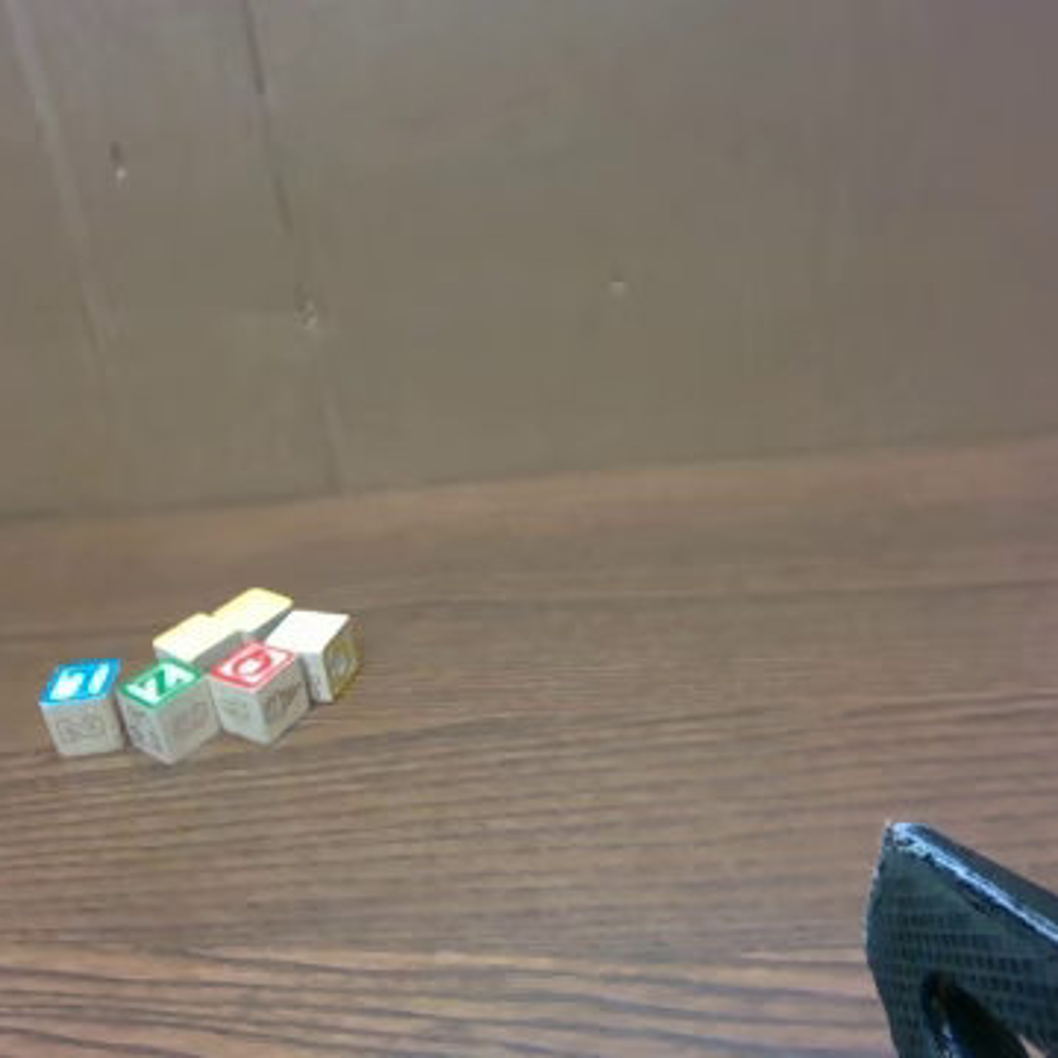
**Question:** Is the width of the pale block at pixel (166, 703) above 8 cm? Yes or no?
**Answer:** No.

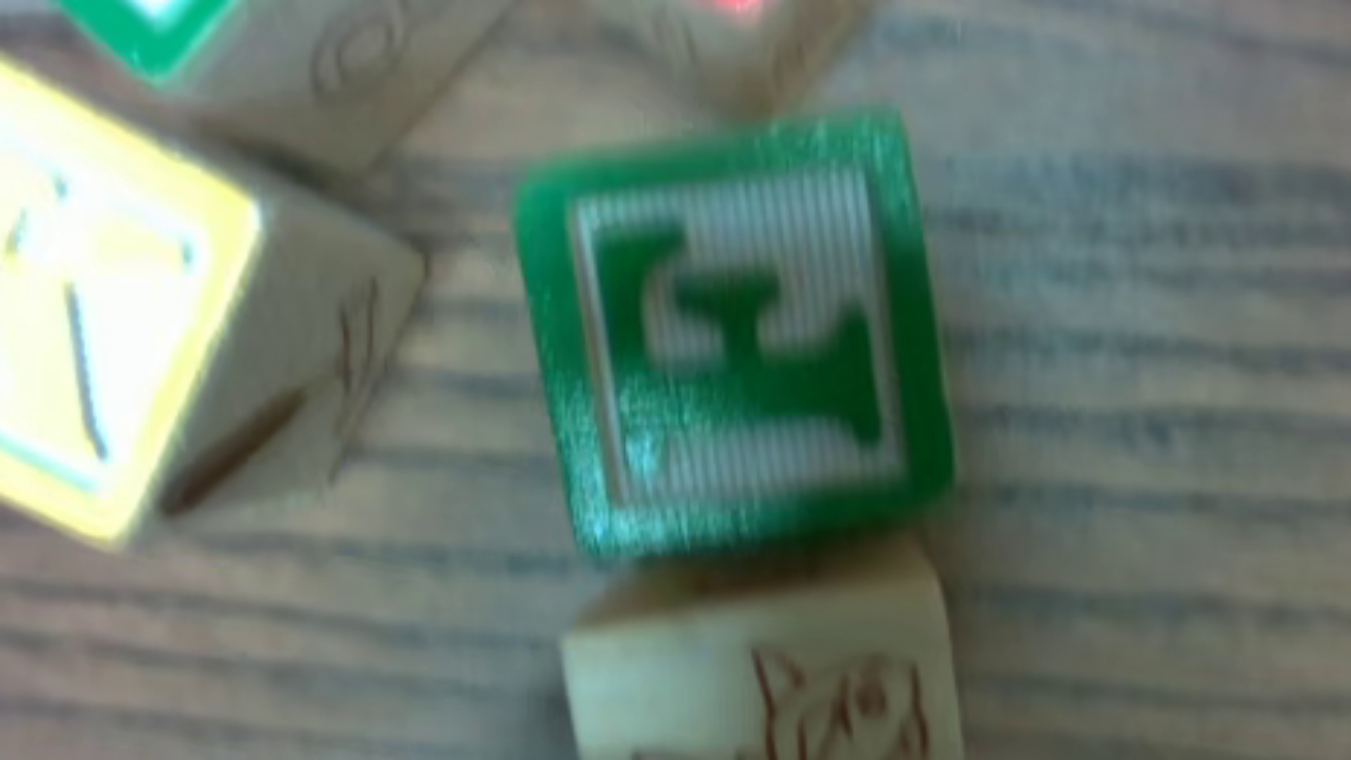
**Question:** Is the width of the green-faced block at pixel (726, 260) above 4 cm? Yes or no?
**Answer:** No.

